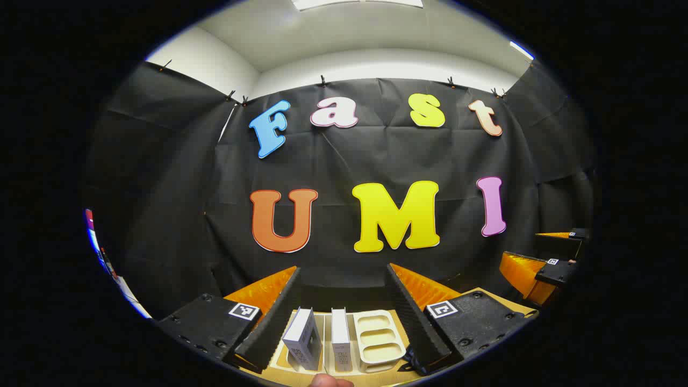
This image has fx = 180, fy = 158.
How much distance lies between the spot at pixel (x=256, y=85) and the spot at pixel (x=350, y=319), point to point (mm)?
1632
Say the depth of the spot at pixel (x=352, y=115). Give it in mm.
684
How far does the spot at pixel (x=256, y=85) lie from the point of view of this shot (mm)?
931
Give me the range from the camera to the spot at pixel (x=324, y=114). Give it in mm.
698
